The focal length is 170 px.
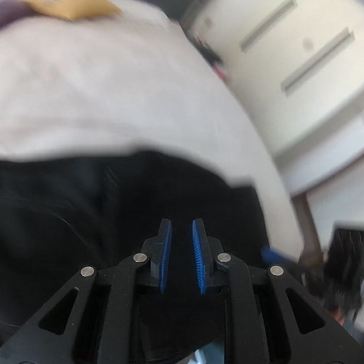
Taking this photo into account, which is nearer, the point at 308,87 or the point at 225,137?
the point at 225,137

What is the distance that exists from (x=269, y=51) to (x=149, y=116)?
5.389 ft

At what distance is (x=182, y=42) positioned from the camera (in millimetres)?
906

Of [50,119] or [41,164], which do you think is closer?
[41,164]

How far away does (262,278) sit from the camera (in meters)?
0.063

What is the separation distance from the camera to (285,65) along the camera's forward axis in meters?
1.048

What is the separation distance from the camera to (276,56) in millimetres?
1098

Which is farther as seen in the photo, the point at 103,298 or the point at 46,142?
the point at 46,142

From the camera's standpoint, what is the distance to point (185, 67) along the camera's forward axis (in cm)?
63.1

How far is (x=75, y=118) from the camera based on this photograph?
0.780 ft

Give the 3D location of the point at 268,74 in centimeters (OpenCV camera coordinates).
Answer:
(78.5, -96.5, 120.3)

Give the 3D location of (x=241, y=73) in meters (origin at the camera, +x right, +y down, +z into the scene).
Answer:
(0.613, -1.110, 1.433)

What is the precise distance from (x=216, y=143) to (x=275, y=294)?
1.395 ft

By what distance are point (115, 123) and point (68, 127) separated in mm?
87

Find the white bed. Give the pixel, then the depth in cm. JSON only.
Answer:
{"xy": [102, 98], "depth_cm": 29.2}

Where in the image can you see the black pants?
(80, 213)

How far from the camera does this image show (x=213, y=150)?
16.60 inches

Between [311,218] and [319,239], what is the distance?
13.24 inches

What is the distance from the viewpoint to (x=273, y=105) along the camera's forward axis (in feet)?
3.951
